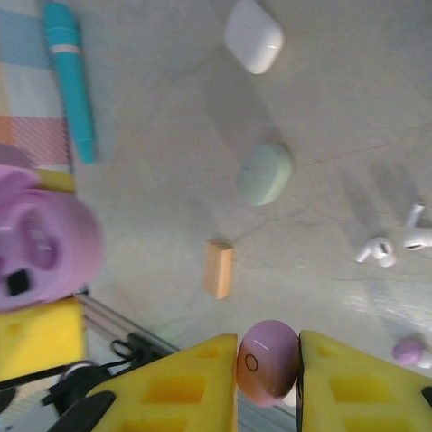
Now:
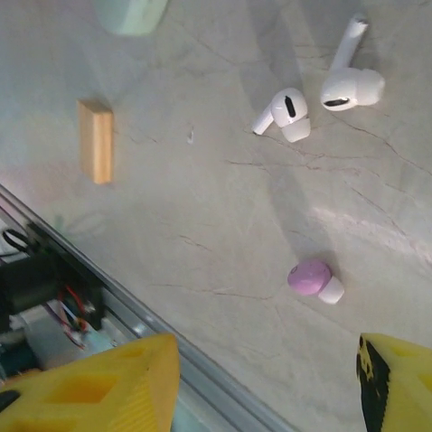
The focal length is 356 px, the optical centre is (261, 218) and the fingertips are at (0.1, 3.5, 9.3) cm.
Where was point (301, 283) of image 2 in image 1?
[403, 356]
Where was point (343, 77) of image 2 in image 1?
[417, 233]
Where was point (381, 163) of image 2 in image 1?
out of view
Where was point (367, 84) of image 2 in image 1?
[430, 236]
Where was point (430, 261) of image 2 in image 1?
out of view
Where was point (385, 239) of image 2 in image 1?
out of view
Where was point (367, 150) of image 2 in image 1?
out of view
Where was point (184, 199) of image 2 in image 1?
[297, 305]
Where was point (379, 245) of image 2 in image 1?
out of view
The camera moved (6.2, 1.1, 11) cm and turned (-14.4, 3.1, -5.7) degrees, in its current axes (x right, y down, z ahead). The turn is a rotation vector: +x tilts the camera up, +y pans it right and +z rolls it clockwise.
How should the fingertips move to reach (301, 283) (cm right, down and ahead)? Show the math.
Match in image 1: (403, 356)
Lens distortion: small
With the camera's turn undone = (403, 356) rotated by (14.4, -3.1, 5.7) degrees = (364, 270)
Disparity in x = 364 - 301 = 63 px
Pixels from centre = 364 - 261 = 103 px
Depth = (focal length × move right - pixels from centre × move ahead) / disparity = (356 × 6.2 - 103 × 11) / 63 = (2207.2 - 1133) / 63 = 1074.2 / 63 = 17.1 cm
Right of the camera = (x - centre x) × depth / focal length = (301 - 261) × 17.1 / 356 = 1.9 cm
Down from the camera = (y - centre y) × depth / focal length = (283 - 218) × 17.1 / 356 = 3.1 cm
Offset = (right, down, depth) - fingertips = (1.9, 3.1, 17.1) - (0.1, 3.5, 9.3) = (1.8, -0.4, 7.8) cm
Between the fingers? no
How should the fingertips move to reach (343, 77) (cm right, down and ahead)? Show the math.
Match in image 1: (417, 233)
Lens distortion: small
With the camera's turn undone = (417, 233) rotated by (14.4, -3.1, 5.7) degrees = (399, 158)
Disparity in y = 158 - 77 = 81 px
Pixels from centre = 158 - 218 = -60 px
Depth = (focal length × move down - pixels from centre × move ahead) / disparity = (356 × 1.1 - (-60) × 11) / 81 = (391.6 - (-660)) / 81 = 1051.6 / 81 = 13.0 cm
Right of the camera = (x - centre x) × depth / focal length = (343 - 261) × 13.0 / 356 = 3.0 cm
Down from the camera = (y - centre y) × depth / focal length = (77 - 218) × 13.0 / 356 = -5.1 cm
Offset = (right, down, depth) - fingertips = (3.0, -5.1, 13.0) - (0.1, 3.5, 9.3) = (2.9, -8.6, 3.7) cm
Between the fingers? no
